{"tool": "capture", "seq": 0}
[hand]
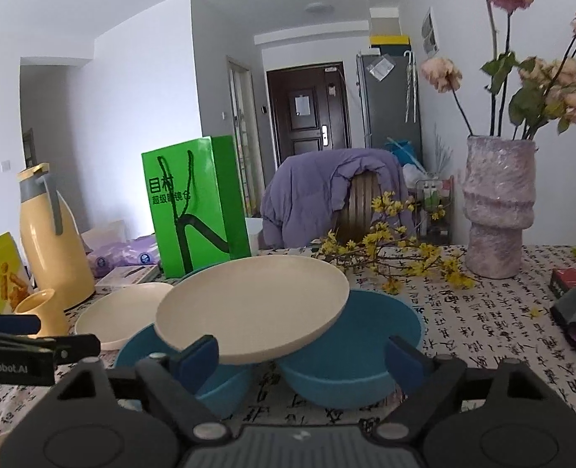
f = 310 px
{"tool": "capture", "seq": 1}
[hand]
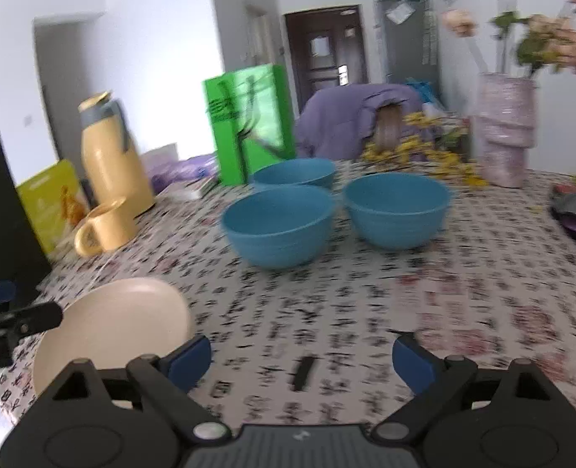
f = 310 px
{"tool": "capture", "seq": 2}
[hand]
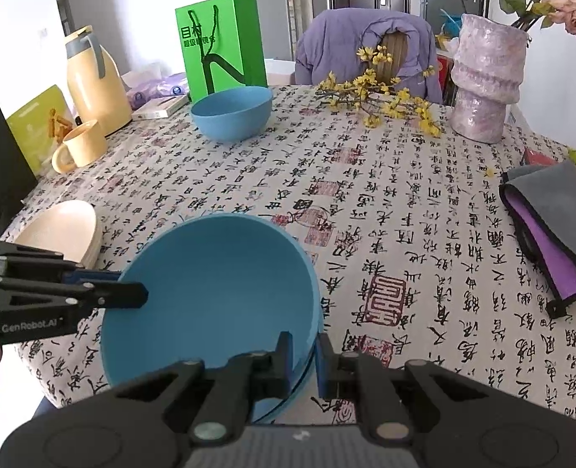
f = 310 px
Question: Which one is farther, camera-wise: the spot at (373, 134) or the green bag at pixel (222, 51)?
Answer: the green bag at pixel (222, 51)

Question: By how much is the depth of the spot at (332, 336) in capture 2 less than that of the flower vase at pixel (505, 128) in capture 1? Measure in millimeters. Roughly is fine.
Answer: 220 millimetres

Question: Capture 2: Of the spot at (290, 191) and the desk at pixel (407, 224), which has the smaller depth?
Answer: the desk at pixel (407, 224)

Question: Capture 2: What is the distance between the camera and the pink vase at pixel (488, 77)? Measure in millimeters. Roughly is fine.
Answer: approx. 394 millimetres

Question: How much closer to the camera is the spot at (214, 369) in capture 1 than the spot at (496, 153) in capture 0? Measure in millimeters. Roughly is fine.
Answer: 123 millimetres

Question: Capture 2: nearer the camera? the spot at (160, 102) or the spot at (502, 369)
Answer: the spot at (502, 369)

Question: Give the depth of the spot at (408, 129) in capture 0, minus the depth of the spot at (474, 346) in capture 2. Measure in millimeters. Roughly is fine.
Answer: 2507 millimetres

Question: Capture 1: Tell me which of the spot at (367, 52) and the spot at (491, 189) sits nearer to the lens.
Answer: the spot at (491, 189)

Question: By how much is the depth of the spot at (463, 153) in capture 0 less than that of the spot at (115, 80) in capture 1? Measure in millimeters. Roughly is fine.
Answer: 1268 millimetres

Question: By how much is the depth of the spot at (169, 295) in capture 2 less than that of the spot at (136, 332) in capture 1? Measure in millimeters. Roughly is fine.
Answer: 113 millimetres

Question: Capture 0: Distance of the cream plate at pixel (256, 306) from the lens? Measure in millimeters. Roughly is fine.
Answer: approx. 321 millimetres

